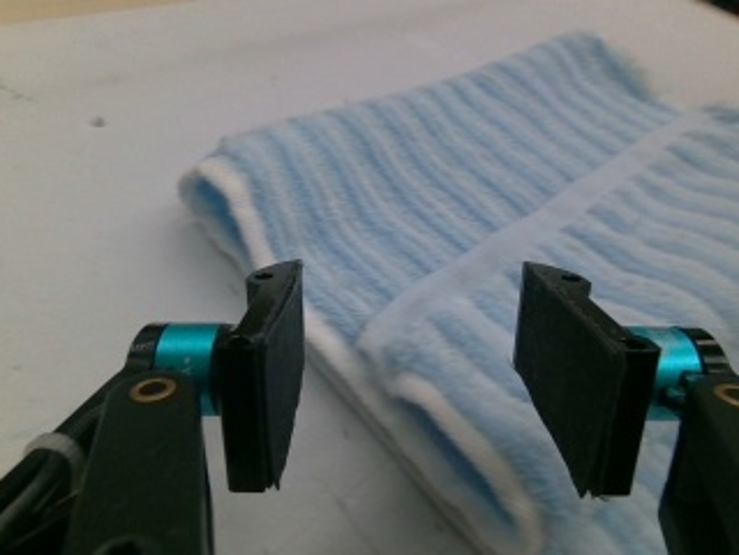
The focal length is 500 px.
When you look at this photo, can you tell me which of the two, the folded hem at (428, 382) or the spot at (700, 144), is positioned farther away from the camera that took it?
I think the spot at (700, 144).

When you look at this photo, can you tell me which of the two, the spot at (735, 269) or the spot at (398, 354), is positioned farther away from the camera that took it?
I think the spot at (735, 269).

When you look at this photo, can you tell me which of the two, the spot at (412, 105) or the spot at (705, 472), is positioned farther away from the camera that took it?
I think the spot at (412, 105).

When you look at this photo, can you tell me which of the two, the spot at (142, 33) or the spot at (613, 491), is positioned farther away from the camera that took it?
I think the spot at (142, 33).

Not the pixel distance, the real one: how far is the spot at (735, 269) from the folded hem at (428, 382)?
Straight line: 152 millimetres.

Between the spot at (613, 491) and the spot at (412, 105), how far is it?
Roughly 181 millimetres in a straight line.

